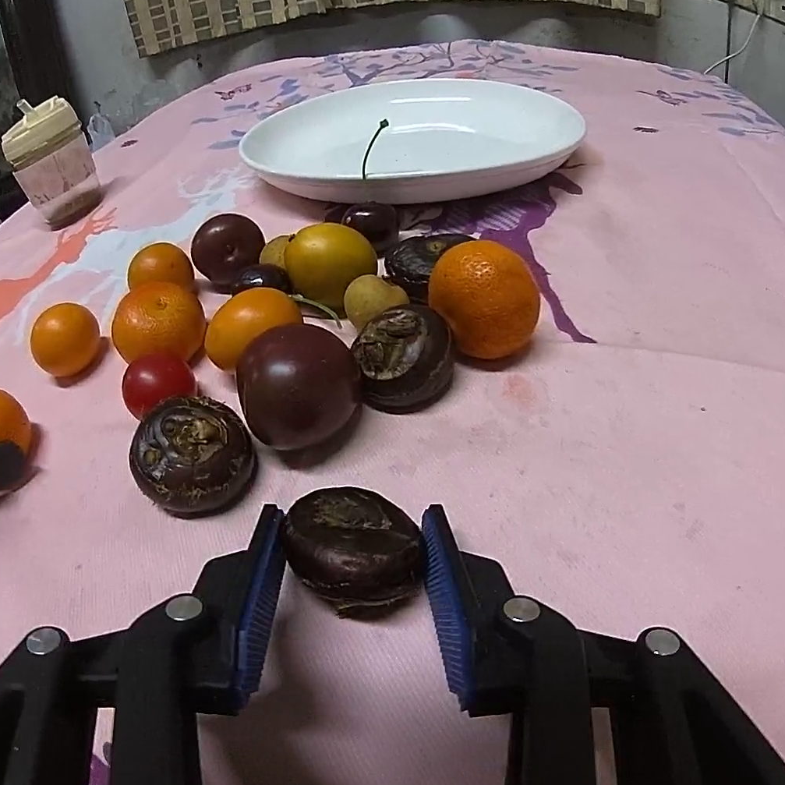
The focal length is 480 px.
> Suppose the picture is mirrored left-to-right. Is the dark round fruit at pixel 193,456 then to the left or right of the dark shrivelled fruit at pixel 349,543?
right
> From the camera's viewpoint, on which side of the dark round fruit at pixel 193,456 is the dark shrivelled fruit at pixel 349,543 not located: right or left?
left
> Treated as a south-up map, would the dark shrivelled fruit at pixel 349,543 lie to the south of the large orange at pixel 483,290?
no
